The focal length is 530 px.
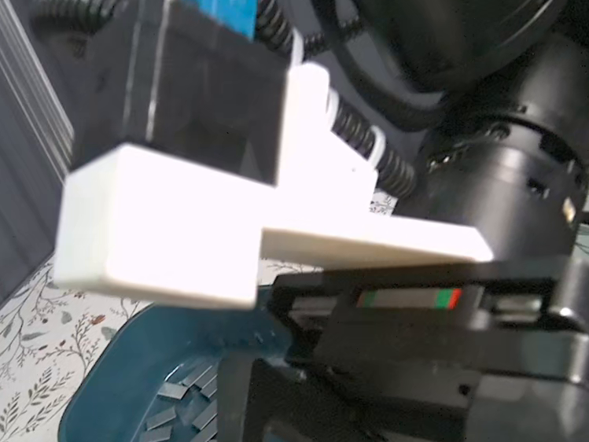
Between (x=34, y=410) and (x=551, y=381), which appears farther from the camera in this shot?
(x=34, y=410)

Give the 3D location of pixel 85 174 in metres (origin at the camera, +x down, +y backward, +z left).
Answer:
(-0.007, -0.092, 0.035)

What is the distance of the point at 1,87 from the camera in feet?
2.52

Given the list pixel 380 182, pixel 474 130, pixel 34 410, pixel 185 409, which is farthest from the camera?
pixel 34 410

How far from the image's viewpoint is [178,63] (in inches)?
3.51

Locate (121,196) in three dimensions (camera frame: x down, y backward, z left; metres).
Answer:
(-0.003, -0.082, 0.026)

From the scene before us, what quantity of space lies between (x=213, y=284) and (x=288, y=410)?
8.5 centimetres

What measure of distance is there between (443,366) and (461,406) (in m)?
0.01

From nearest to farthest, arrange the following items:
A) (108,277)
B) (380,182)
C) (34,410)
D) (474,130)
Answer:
(108,277), (380,182), (474,130), (34,410)

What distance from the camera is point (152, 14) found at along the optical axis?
0.291 feet

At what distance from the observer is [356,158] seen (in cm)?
13.6

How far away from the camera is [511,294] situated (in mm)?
116

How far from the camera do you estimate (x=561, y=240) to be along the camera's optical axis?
0.492 ft

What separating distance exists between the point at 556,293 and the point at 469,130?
0.240 ft

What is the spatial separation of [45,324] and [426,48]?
580mm

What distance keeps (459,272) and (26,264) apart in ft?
2.53

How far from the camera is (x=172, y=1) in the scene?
90mm

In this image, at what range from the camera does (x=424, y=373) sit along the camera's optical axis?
0.12 metres

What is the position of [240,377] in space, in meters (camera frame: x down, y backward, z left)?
(0.045, -0.157, 0.016)

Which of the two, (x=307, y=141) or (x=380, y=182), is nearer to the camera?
(x=307, y=141)

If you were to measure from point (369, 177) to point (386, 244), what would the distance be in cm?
3.1

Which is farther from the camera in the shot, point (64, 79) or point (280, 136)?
point (64, 79)

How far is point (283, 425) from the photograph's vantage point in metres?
0.16
